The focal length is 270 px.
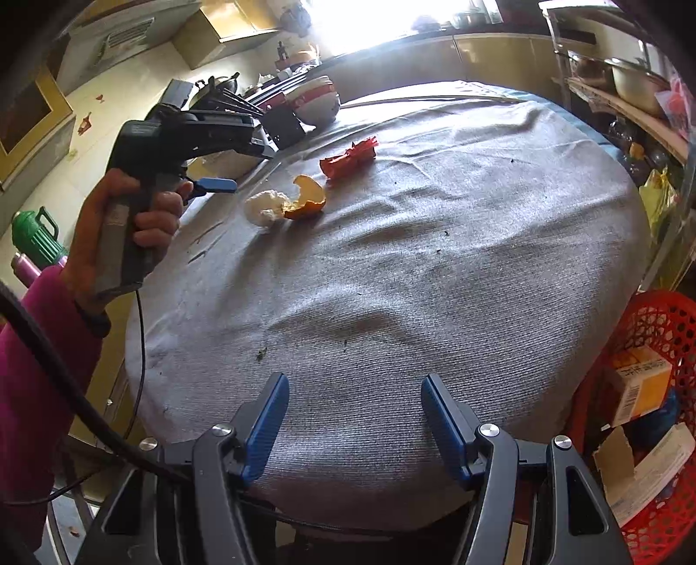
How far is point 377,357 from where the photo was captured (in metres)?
0.149

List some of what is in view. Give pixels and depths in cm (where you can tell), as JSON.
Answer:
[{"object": "white wad", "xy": [266, 205], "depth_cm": 26.8}, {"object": "red basket", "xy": [652, 426]}]

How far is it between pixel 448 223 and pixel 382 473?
0.170 metres

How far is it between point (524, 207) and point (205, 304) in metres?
0.317

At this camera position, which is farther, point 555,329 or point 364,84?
point 364,84

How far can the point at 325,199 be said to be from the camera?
10.20 inches

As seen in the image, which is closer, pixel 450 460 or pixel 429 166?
pixel 450 460

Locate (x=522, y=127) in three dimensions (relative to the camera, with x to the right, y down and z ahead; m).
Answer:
(0.211, -0.223, 0.226)

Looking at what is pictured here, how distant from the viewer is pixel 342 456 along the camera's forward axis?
0.121m

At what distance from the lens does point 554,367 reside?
10.1 centimetres

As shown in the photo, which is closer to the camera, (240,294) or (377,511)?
(377,511)

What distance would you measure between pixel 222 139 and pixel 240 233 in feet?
0.505

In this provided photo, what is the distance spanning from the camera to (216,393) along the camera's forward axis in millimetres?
183

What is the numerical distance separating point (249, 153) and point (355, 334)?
0.720 feet

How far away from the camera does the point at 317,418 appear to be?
0.142 metres

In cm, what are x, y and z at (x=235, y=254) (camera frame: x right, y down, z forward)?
(-14.0, -6.2, 29.6)

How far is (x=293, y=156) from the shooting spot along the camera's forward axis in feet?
1.443

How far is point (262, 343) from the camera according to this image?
19.2cm
